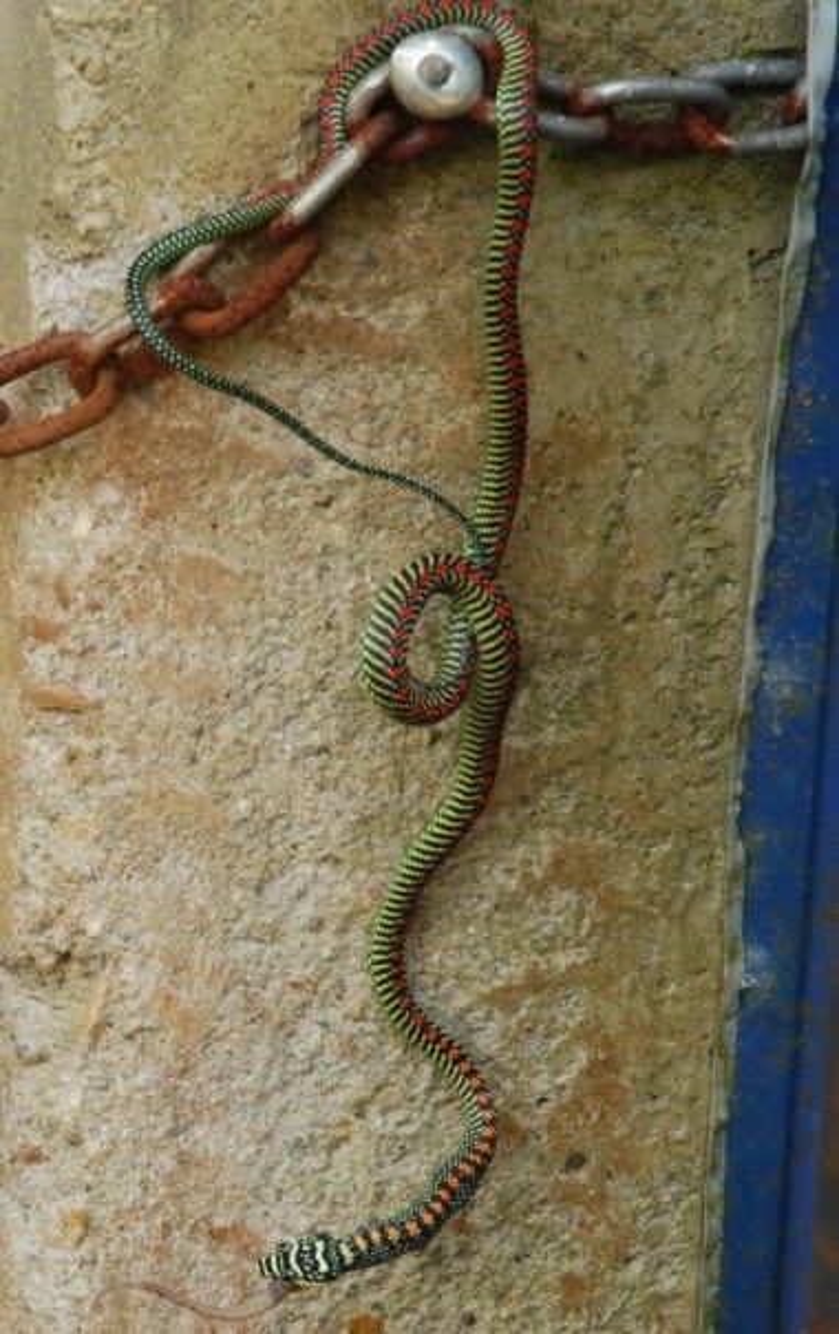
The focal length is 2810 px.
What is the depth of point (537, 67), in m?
0.80
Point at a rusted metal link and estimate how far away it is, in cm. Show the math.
Position in the image: (124, 330)
Endpoints: (67, 372), (215, 283)
Apparent size = sqrt((215 - 67)^2 + (372 - 283)^2) = 173 px
Real size ≈ 5.0 cm
Depth = focal length * real size / apparent size = 2810 * 5.0 / 173 = 81.2 cm
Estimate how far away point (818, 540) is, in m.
0.82
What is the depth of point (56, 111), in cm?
81.9
